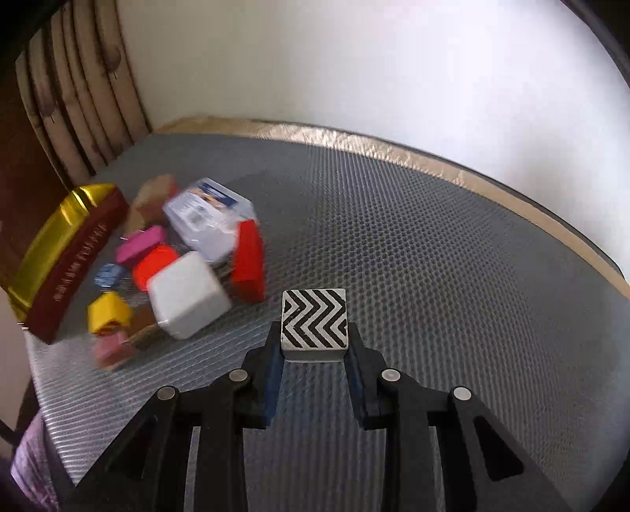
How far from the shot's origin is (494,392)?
0.132m

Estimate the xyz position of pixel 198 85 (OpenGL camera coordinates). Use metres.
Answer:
(-0.297, 0.479, -0.444)

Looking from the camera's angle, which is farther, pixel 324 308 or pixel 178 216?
pixel 178 216

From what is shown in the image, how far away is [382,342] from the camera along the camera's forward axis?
169 millimetres

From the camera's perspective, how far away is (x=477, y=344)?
0.157 metres

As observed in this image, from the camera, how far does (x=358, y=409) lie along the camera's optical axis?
7.1cm

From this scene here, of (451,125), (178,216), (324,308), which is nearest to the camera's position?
(324,308)

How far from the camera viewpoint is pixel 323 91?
342 mm

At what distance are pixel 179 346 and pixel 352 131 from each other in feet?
1.359

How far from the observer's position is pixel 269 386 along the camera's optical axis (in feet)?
0.255

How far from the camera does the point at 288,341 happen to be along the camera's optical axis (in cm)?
10.2

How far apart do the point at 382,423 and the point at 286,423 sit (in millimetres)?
97

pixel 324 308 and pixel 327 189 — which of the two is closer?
pixel 324 308

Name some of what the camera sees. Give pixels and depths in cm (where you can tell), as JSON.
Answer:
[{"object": "clear box", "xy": [208, 220]}, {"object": "black-and-white zigzag block", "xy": [314, 319], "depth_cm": 10.8}, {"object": "white cube", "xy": [189, 295], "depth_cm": 15.2}, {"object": "red block", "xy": [247, 268], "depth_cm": 16.6}]

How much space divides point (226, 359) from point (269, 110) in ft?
1.584

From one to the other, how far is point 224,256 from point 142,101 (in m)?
0.928

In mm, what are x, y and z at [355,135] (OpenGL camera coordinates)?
(73, 227, -364)

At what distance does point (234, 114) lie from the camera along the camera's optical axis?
18.92 inches
